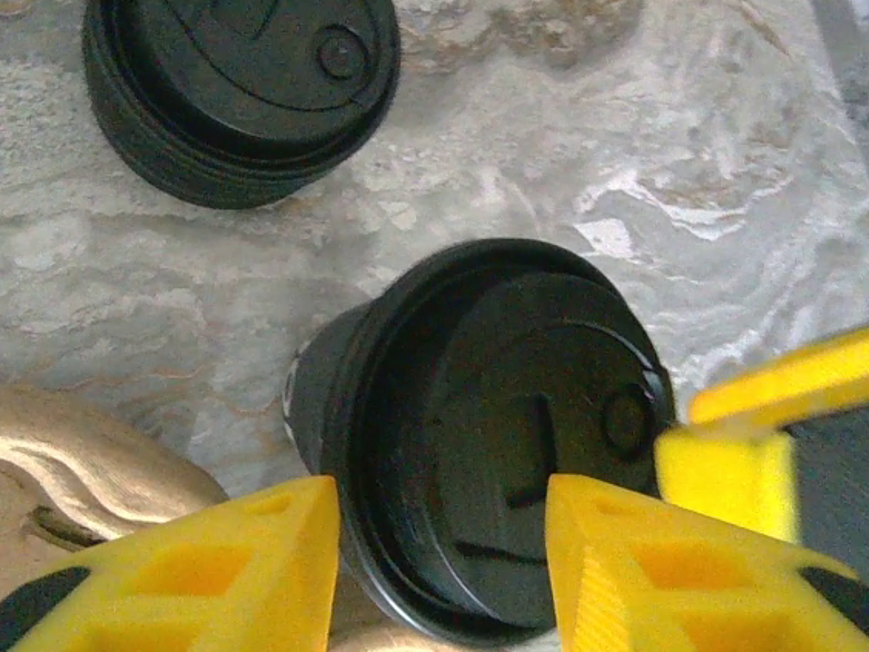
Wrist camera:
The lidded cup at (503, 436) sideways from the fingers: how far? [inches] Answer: Right by 0.5 in.
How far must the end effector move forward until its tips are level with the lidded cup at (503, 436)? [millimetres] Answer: 25 mm.
